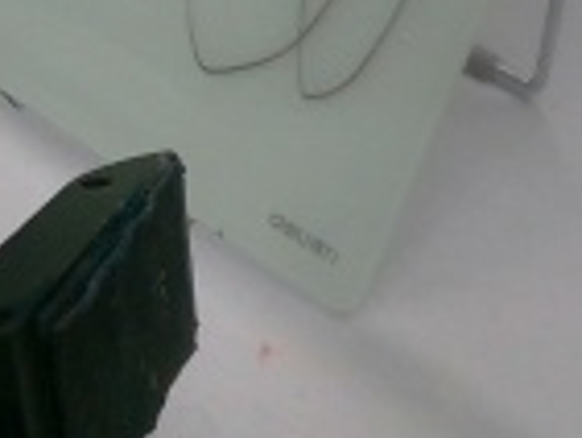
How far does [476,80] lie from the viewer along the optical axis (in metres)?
0.330

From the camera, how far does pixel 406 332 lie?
23.7 centimetres

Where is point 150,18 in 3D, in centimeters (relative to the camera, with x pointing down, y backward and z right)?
(-5.6, -25.7, -3.8)

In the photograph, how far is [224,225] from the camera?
25.6 cm

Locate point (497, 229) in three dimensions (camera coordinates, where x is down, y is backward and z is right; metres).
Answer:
(0.003, -0.270, 0.064)

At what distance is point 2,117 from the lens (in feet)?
0.939

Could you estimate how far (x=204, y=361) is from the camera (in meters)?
0.225

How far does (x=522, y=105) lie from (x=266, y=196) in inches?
4.85

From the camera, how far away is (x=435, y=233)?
26.7cm

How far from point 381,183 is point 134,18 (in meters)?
0.089

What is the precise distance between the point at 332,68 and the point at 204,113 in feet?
0.140

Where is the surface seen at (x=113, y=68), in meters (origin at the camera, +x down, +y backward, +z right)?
(-0.044, -0.267, -0.050)

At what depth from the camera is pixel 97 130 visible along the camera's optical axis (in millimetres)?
275

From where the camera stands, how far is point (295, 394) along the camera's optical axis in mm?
220

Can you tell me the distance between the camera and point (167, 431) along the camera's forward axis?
210 millimetres
